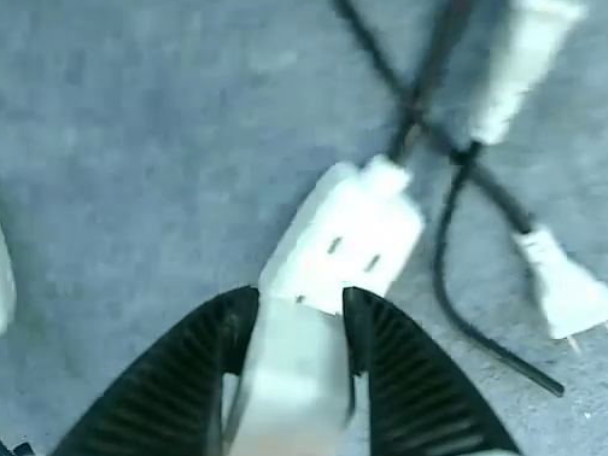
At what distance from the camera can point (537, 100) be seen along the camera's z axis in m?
0.150

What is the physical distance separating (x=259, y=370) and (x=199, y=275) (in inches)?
3.36

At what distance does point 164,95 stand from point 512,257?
121 mm

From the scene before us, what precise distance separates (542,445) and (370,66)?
0.588 feet

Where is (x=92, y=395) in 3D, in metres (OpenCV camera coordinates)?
(-0.084, 0.066, 0.224)

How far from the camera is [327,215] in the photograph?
0.525 feet

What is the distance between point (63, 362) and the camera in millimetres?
214

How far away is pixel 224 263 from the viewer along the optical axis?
18.5cm

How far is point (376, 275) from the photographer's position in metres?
0.172

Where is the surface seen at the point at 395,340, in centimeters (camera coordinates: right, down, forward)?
(1.8, 2.3, 11.0)

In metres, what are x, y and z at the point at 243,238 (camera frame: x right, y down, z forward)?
(-0.020, 0.003, 0.179)

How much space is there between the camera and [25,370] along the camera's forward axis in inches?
8.53

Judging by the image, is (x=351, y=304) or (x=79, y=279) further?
(x=79, y=279)

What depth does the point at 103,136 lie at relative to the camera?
6.38 inches

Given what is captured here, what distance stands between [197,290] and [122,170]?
49 millimetres

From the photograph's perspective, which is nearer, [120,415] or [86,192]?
[120,415]

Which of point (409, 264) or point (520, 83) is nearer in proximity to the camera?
point (520, 83)

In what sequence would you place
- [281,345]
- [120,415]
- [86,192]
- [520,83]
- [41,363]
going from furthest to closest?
[41,363] → [86,192] → [520,83] → [281,345] → [120,415]

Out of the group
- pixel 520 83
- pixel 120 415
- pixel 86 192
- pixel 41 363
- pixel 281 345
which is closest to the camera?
pixel 120 415

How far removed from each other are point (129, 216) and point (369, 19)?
0.314ft

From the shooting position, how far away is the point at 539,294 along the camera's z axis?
0.605 ft

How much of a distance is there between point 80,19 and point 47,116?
3.1cm

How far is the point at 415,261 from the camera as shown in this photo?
180 millimetres
